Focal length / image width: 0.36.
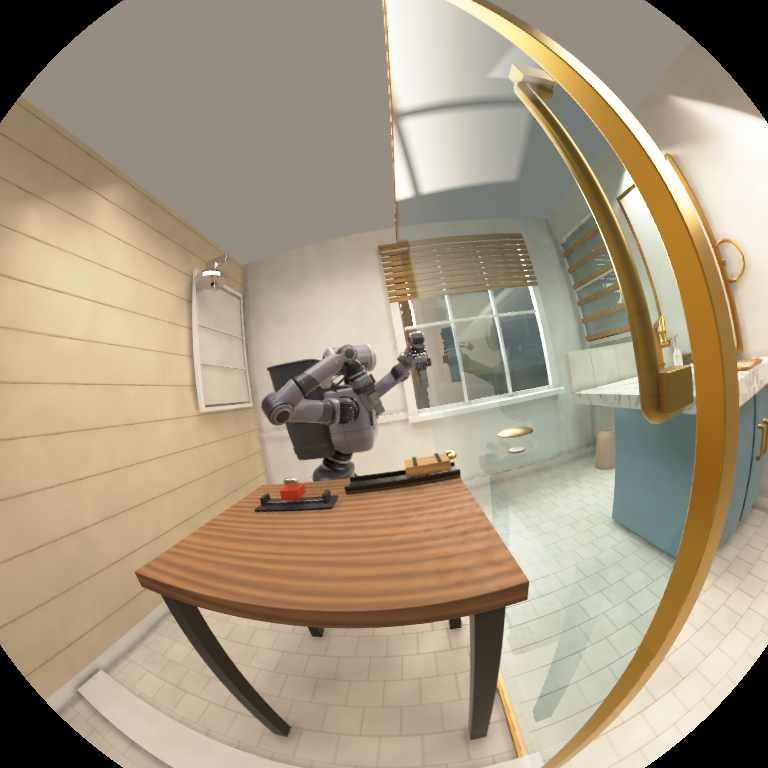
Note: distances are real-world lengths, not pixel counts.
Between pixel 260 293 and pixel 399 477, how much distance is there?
257.8cm

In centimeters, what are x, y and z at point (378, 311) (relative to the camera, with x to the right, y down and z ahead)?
(-5.2, -68.3, 257.5)

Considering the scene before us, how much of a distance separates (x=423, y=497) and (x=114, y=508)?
1486 millimetres

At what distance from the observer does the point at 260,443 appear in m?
2.602

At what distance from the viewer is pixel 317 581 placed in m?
0.364

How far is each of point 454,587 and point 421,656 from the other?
888 mm

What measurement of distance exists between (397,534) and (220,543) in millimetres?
407

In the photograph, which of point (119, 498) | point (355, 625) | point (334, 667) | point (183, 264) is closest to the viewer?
point (355, 625)

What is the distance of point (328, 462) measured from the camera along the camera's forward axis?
4.082ft

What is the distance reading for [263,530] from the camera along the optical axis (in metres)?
0.568

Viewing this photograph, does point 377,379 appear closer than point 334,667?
No

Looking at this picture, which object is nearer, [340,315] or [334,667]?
[334,667]

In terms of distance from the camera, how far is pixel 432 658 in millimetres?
698

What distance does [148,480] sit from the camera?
3.687 feet

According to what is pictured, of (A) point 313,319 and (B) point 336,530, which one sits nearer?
(B) point 336,530

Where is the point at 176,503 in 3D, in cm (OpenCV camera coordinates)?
(-129.4, 74.5, 129.7)

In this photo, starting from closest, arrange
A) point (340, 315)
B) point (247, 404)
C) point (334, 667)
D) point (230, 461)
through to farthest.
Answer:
1. point (334, 667)
2. point (230, 461)
3. point (247, 404)
4. point (340, 315)

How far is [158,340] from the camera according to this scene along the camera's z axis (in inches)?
54.62

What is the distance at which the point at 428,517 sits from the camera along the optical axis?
0.553 m

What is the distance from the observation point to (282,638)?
0.850 meters

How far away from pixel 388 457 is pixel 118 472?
215.4cm

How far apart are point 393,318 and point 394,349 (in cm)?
28.6

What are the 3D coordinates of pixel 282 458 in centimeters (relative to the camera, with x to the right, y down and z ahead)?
(-101.1, 74.2, 259.6)
